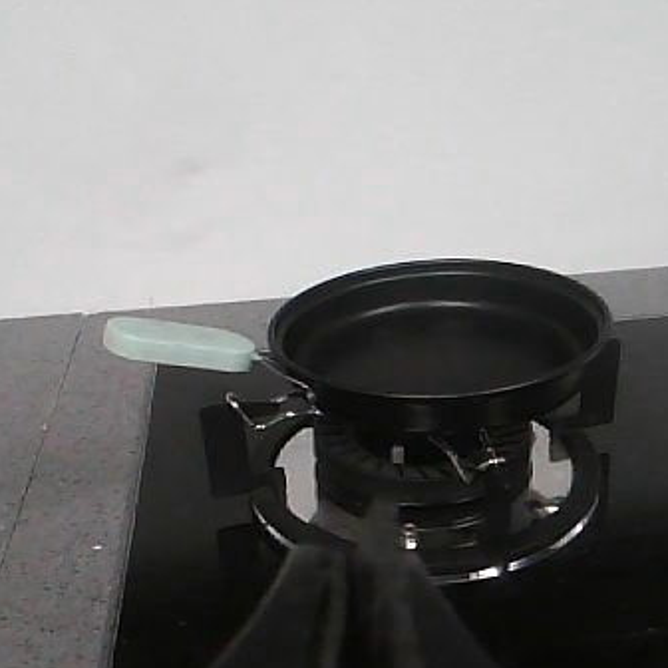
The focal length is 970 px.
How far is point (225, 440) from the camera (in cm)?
46.2
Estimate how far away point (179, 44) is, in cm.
65.1
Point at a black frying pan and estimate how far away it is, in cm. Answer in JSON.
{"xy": [426, 344], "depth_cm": 51.8}
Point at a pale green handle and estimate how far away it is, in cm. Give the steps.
Position in the image: (134, 338)
Endpoints: (103, 335), (255, 354)
Span in pixels = √((255 − 103)² + (354 − 335)²) = 153 px
Real span ≈ 6.4 cm
Depth = focal length × real span / span in pixels = 970 × 6.4 / 153 = 40.6 cm
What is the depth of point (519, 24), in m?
0.672
